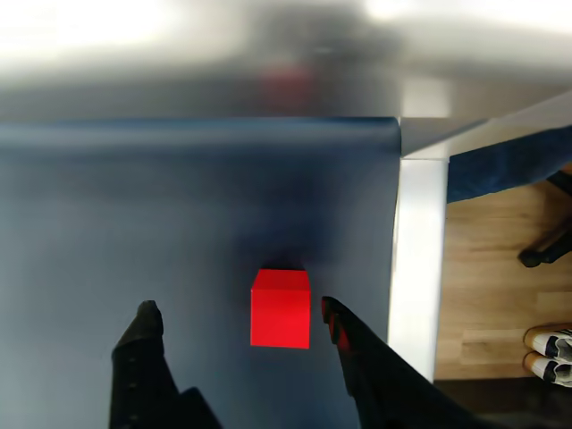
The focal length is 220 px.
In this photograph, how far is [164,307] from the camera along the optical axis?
0.183m

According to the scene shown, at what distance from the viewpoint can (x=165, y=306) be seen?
18.3 centimetres

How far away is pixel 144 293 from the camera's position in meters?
0.181

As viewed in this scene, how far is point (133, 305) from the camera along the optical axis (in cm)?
18.2

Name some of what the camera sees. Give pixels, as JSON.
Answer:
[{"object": "cube", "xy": [280, 308]}, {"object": "mat", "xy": [133, 222]}]

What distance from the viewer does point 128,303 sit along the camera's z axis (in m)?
0.182
